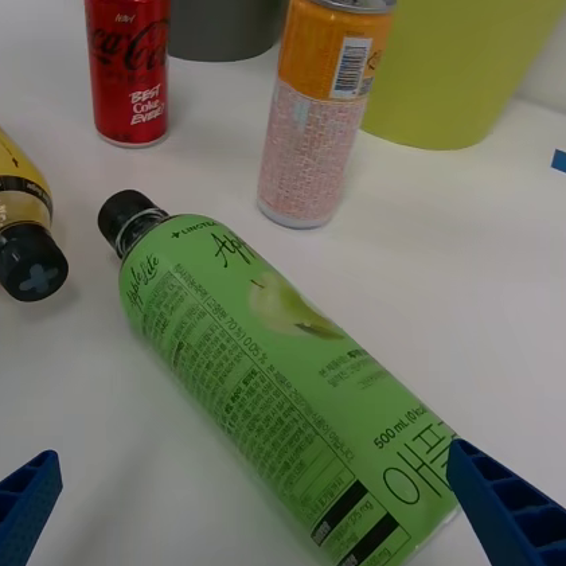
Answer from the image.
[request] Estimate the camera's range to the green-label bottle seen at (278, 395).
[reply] 184 mm
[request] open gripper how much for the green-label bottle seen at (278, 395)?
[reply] 59 mm
